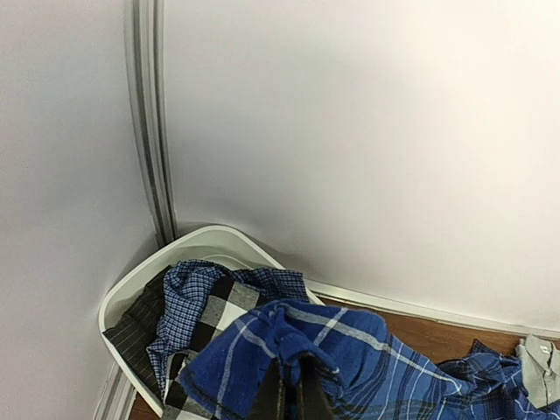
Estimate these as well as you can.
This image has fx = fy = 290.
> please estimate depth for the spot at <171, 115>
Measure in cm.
34 centimeters
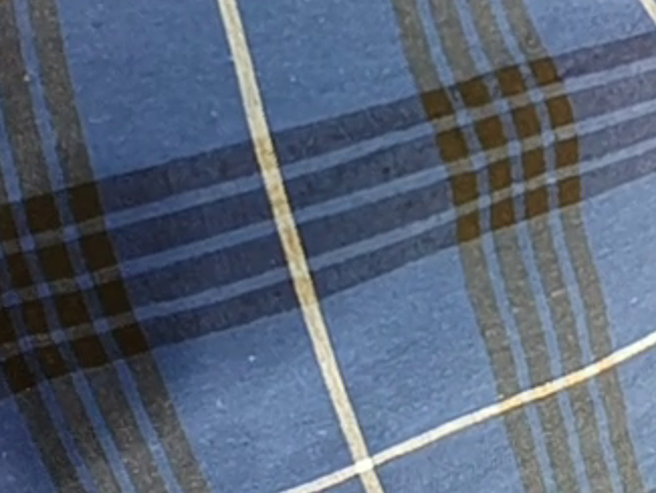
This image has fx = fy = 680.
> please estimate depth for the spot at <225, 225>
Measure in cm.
14 centimeters
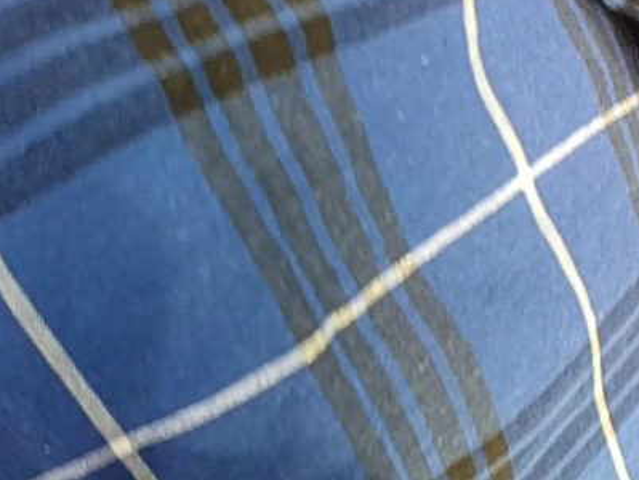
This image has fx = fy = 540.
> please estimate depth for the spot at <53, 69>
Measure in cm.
7 centimeters
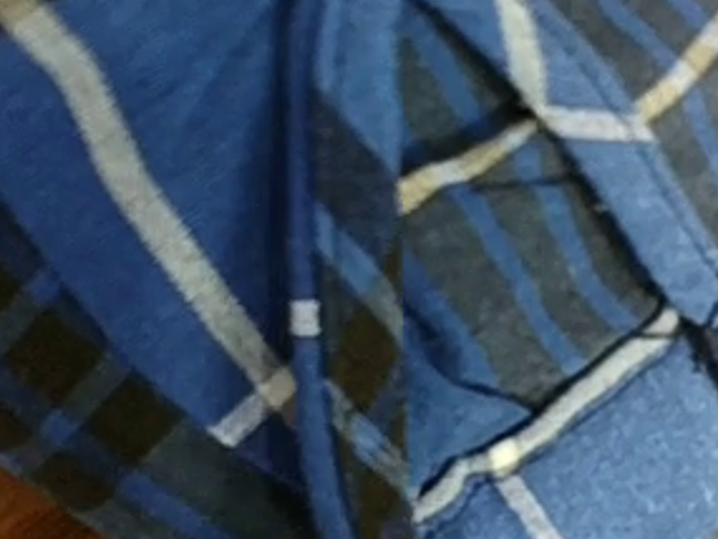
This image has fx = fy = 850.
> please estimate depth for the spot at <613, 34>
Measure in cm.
9 centimeters
